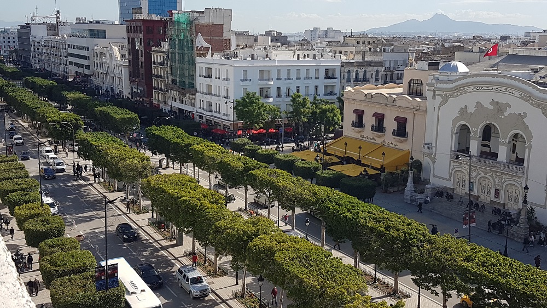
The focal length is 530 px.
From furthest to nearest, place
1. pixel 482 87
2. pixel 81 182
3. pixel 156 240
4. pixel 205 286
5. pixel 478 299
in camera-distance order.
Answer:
1. pixel 81 182
2. pixel 482 87
3. pixel 156 240
4. pixel 205 286
5. pixel 478 299

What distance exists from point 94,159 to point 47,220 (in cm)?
2139

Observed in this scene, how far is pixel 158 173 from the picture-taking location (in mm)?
69312

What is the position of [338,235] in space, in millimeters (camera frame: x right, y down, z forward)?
(4788, 6041, 39125)

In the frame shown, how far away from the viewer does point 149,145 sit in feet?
235

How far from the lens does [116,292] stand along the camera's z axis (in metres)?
30.2

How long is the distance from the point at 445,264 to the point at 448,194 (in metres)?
28.0

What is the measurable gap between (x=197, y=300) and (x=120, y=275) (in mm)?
5475

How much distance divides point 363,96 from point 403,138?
987 centimetres

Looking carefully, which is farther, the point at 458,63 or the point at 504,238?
the point at 458,63

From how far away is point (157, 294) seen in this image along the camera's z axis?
36969 millimetres

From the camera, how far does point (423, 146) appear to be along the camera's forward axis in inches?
2502

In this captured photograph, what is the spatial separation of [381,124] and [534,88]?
23.6m

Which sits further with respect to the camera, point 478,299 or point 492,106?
point 492,106

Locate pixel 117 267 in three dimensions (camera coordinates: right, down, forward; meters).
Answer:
(-8.91, 6.44, 30.22)

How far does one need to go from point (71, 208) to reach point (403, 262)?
36782mm

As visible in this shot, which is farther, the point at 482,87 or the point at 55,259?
the point at 482,87

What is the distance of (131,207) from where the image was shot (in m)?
56.5

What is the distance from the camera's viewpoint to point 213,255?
1731 inches

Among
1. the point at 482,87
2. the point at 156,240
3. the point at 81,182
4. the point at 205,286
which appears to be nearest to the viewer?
the point at 205,286

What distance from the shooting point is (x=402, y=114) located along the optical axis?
68.9 meters

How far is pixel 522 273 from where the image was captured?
29.2 m

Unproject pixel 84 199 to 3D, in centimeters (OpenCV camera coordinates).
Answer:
(-2104, 509, 5897)
